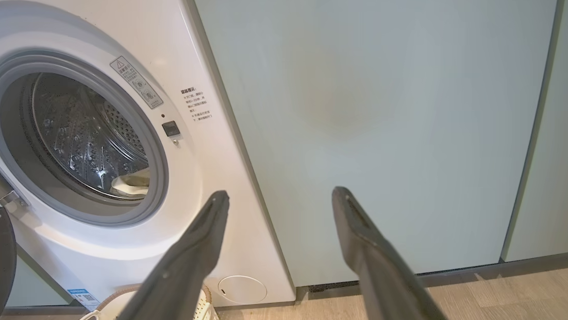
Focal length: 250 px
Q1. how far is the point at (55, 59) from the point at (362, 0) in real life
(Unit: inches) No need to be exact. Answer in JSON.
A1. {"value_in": 17}

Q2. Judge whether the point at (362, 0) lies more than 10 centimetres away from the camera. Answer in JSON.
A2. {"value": true}

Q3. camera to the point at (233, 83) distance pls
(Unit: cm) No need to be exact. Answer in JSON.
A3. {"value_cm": 34}

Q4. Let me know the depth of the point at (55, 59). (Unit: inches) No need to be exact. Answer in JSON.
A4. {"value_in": 14}

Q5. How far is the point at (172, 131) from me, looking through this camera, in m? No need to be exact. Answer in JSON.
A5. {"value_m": 0.40}

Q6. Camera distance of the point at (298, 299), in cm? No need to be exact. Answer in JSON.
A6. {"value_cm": 60}

